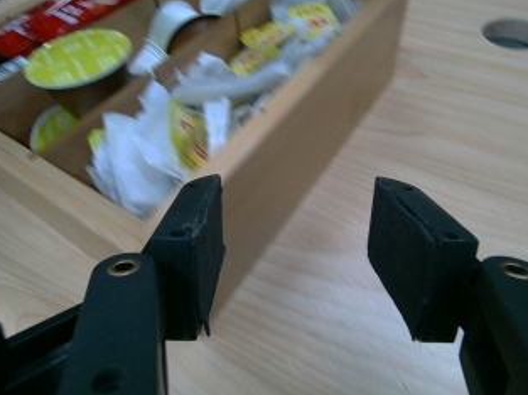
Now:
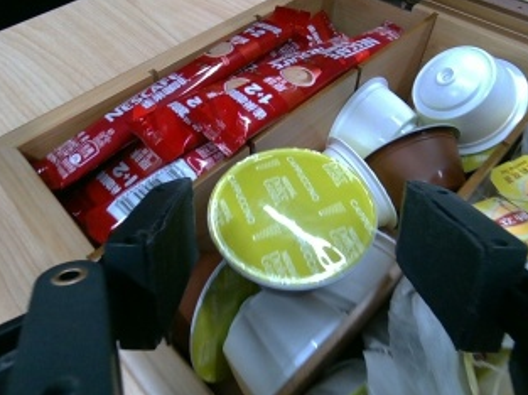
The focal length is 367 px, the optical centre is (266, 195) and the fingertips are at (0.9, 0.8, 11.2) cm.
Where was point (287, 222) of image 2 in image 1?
[73, 60]
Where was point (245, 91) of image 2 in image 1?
[64, 11]
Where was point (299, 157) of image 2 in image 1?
[89, 34]
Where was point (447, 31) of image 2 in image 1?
out of view
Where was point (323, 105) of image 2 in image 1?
[126, 16]
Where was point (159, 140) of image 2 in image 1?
[5, 49]
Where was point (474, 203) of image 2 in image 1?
[233, 57]
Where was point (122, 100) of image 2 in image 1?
out of view
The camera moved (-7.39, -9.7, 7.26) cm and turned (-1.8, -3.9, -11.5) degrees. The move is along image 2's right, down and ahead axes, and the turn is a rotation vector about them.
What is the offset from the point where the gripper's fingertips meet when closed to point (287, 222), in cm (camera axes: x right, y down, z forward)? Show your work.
In image 1: (73, 60)
Lens distortion: small
Without the rotation = (73, 60) rotated by (1.8, 3.9, 11.5) degrees = (132, 18)
Parallax in y = 18 - 222 = -204 px
Pixels from centre = 18 - 195 = -177 px
Depth = (focal length * move down - pixels from centre * move ahead) / parallax = (367 * (-9.7) - (-177) * 7.26) / (-204) = (-3559.9 - (-1285.02)) / (-204) = -2274.88 / (-204) = 11.2 cm
Right of the camera = (x - centre x) * depth / focal length = (287 - 266) * 11.2 / 367 = 0.6 cm
Down from the camera = (y - centre y) * depth / focal length = (222 - 195) * 11.2 / 367 = 0.8 cm
From the fingertips = (right, down, depth) - fingertips = (0.6, 0.8, 11.2) - (0.9, 0.8, 11.2) = (-0.3, 0.0, 0.0) cm
Between the fingers? yes
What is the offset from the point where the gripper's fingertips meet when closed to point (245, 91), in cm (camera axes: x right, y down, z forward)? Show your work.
In image 1: (64, 11)
Lens distortion: small
Without the rotation = (64, 11) rotated by (1.8, 3.9, 11.5) degrees = (133, -32)
Parallax in y = -32 - 91 = -123 px
Pixels from centre = -32 - 195 = -227 px
Depth = (focal length * move down - pixels from centre * move ahead) / parallax = (367 * (-9.7) - (-227) * 7.26) / (-123) = (-3559.9 - (-1648.02)) / (-123) = -1911.88 / (-123) = 15.5 cm
Right of the camera = (x - centre x) * depth / focal length = (245 - 266) * 15.5 / 367 = -0.9 cm
Down from the camera = (y - centre y) * depth / focal length = (91 - 195) * 15.5 / 367 = -4.4 cm
From the fingertips = (right, down, depth) - fingertips = (-0.9, -4.4, 15.5) - (0.9, 0.8, 11.2) = (-1.8, -5.2, 4.3) cm
Between the fingers? no
